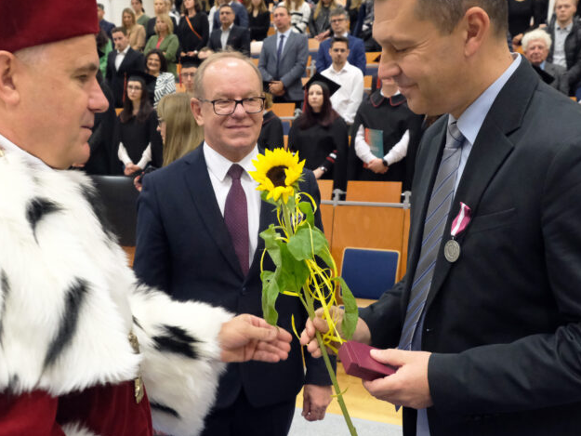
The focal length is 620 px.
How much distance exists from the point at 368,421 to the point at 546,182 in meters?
2.74

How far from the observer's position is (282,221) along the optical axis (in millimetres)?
1382

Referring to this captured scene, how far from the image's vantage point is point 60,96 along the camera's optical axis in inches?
41.9

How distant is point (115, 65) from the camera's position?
9286mm

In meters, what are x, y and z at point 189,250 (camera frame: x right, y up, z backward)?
(-0.31, -0.10, -1.89)

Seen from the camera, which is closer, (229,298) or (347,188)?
(229,298)

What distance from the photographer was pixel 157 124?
653 centimetres

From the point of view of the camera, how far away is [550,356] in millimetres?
1049

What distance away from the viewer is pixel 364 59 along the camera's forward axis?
7.66 m

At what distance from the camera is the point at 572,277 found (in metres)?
1.04

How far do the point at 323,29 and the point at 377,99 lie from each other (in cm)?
408

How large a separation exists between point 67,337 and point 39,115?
398 millimetres

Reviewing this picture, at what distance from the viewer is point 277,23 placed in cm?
790

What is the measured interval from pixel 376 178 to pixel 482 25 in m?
4.95

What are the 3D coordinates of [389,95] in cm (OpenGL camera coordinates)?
(91, 113, -588)

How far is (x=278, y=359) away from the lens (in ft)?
5.03

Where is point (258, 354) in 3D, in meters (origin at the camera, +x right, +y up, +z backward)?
(-0.08, -0.33, -1.51)

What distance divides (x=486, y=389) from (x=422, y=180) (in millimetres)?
549

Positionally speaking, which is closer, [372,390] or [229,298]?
[372,390]

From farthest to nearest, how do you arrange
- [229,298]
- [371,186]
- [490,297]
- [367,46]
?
[367,46], [371,186], [229,298], [490,297]

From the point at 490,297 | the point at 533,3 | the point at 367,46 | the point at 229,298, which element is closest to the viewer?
the point at 490,297

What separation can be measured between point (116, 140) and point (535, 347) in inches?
253

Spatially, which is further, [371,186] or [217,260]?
[371,186]
